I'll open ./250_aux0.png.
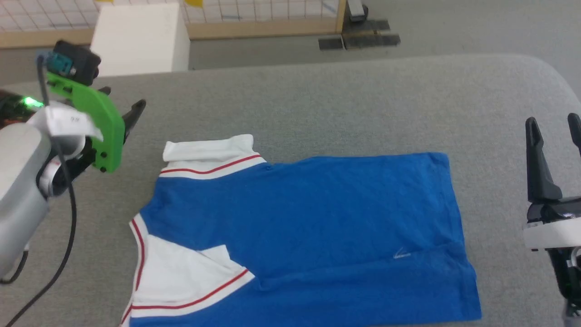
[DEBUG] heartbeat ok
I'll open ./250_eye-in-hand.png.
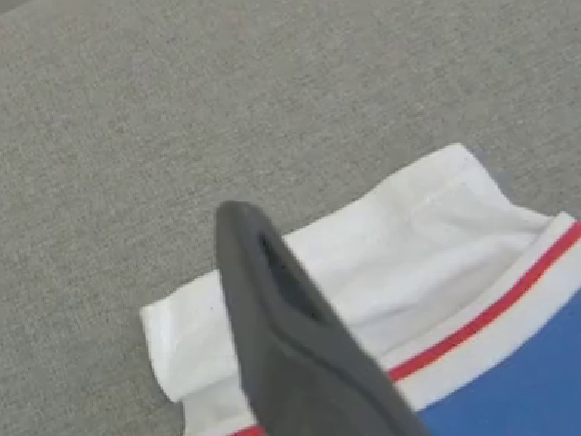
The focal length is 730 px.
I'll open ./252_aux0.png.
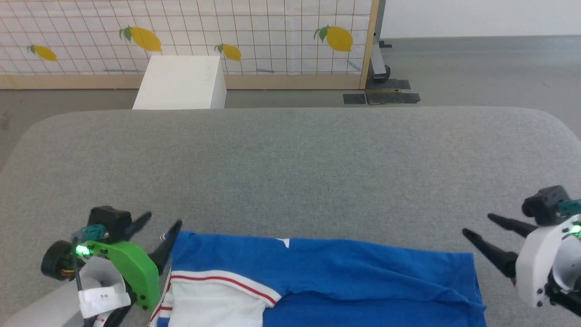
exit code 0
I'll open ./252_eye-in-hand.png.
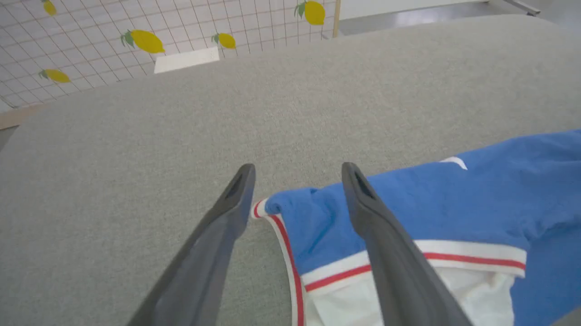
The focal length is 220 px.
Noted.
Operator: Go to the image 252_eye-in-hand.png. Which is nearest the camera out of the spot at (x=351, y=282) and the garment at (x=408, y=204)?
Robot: spot at (x=351, y=282)
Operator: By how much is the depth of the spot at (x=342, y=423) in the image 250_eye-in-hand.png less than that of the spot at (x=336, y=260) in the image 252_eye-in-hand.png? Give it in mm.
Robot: 83
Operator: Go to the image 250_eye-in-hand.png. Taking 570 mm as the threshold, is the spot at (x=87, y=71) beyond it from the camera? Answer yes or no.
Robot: no
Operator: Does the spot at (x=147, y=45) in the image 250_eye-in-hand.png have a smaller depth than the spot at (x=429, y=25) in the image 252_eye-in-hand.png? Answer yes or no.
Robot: yes
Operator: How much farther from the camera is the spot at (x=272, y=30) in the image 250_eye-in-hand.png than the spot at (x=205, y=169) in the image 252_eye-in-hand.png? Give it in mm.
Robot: 96
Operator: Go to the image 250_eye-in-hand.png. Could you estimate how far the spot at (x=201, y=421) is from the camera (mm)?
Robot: 251
